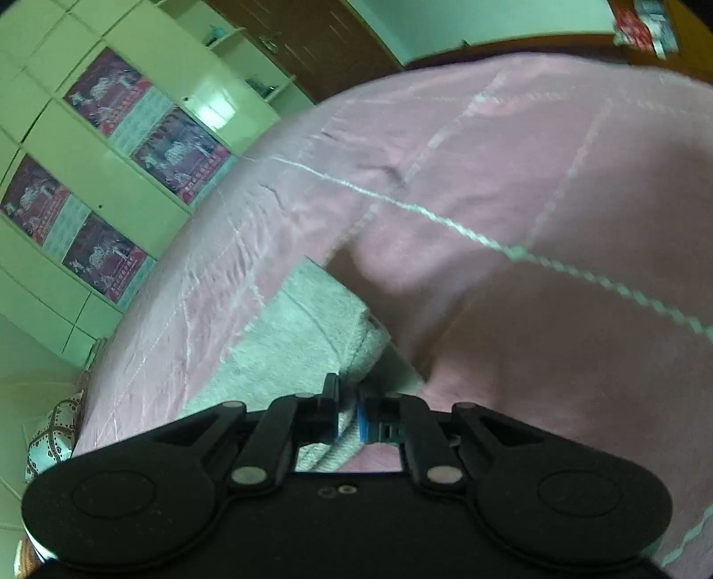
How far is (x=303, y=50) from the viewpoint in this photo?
1.872m

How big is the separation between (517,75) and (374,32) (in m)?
2.629

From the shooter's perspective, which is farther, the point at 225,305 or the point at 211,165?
the point at 211,165

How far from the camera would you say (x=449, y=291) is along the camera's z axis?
0.530ft

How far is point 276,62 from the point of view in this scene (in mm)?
1837

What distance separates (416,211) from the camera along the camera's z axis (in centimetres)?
21.3

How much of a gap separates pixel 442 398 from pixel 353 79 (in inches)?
103.28

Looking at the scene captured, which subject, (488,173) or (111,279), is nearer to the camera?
(488,173)

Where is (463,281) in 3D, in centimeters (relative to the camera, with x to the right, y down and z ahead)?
(5.8, -0.9, 15.9)

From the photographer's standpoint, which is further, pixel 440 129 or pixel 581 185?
pixel 440 129

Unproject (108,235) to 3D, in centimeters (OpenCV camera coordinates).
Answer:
(-131.3, -35.8, 145.0)

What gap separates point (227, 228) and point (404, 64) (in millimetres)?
2565

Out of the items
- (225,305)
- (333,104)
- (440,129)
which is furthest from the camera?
(333,104)

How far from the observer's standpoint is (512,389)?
115mm

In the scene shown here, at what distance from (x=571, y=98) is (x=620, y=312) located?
0.587ft

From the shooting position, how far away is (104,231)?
1433 millimetres

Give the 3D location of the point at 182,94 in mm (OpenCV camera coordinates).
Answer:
(-861, -1081, 1334)

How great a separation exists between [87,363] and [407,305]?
6.544 ft

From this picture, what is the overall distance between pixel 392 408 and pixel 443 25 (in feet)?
8.154

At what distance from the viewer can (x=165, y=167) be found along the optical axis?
4.800ft

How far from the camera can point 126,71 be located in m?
1.122

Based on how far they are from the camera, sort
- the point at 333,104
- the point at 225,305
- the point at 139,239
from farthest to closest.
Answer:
1. the point at 139,239
2. the point at 333,104
3. the point at 225,305

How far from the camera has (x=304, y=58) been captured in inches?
74.89
